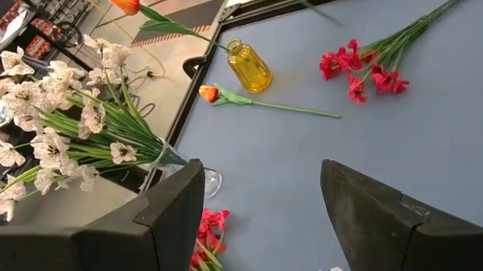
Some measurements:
**Question:** The white flower at (2, 153): nearer than 20 centimeters to the end effector's fingertips?
**Answer:** No

**Question:** Left or right: which way must the jaws travel to line up with the red flower at (356, 91)?
**Answer:** Right

**Question:** How much approach distance remains between the fingertips and the red flower at (356, 91)?
**Answer:** 31.9 centimeters

